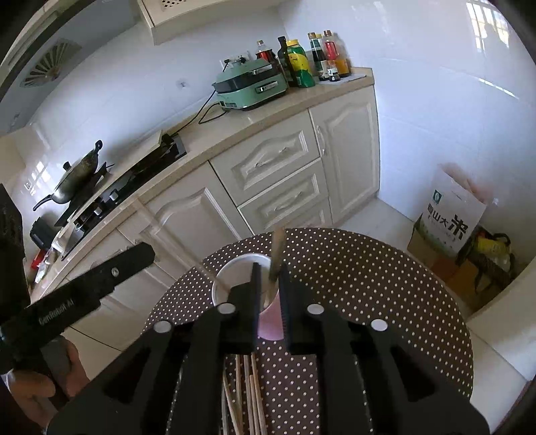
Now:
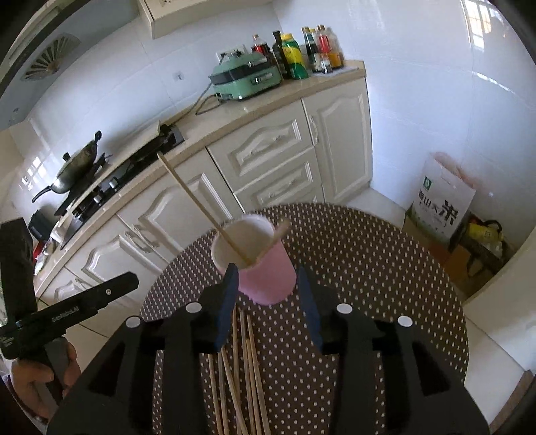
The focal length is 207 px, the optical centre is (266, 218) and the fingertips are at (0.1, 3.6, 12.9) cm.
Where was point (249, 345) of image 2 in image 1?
[252, 381]
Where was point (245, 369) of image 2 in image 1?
[248, 403]
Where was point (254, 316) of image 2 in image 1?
[258, 351]
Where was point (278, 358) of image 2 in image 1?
[282, 395]
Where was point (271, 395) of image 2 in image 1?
[274, 429]
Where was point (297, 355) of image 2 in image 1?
[302, 392]
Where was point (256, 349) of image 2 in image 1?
[260, 384]
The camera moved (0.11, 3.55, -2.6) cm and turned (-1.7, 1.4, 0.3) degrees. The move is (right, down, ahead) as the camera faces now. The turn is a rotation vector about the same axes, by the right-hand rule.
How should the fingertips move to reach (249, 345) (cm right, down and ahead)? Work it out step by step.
In image 1: (252, 381)
Lens distortion: too large to triangulate
Estimated depth: about 24.0 cm
Right of the camera: about -2.3 cm
Down from the camera: about 17.2 cm
Offset = (right, down, depth) - fingertips = (-2.3, 17.2, 24.0) - (0.1, 3.6, 12.9) = (-2.4, 13.6, 11.1) cm
Between the fingers? no
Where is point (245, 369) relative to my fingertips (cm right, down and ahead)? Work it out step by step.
In image 1: (248, 403)
Lens distortion: too large to triangulate
Estimated depth: about 21.8 cm
Right of the camera: about -2.9 cm
Down from the camera: about 19.9 cm
Offset = (right, down, depth) - fingertips = (-2.9, 19.9, 21.8) - (0.1, 3.6, 12.9) = (-3.0, 16.3, 8.9) cm
Between the fingers? no
